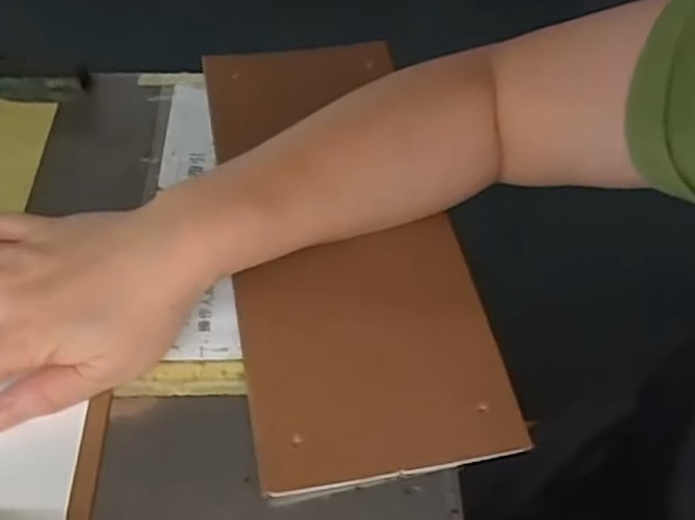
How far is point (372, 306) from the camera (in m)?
0.386
